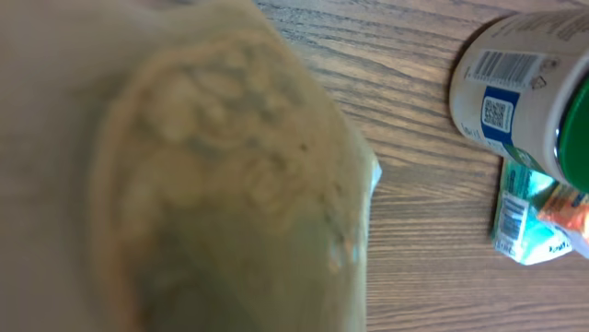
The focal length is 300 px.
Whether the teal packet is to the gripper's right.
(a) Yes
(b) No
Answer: a
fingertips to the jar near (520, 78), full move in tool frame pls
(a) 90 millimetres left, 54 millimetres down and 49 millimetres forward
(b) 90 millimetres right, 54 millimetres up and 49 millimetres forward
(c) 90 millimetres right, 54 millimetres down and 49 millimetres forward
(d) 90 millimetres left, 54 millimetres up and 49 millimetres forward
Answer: b
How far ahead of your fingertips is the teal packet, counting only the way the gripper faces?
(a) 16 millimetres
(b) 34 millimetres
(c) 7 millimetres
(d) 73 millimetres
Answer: d
